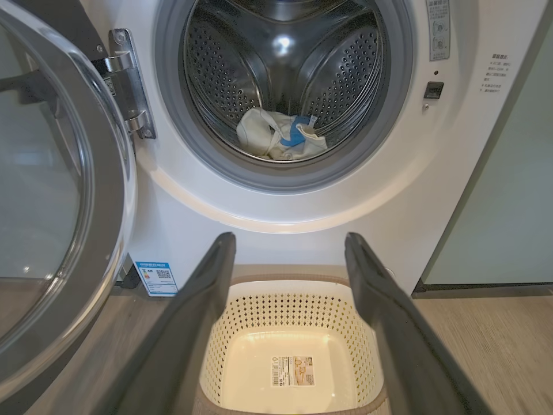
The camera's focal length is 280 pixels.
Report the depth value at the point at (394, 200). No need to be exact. Its depth is about 462 millimetres.
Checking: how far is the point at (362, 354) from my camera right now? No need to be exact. Around 494 millimetres.
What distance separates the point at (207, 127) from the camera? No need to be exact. Roughly 451 millimetres.
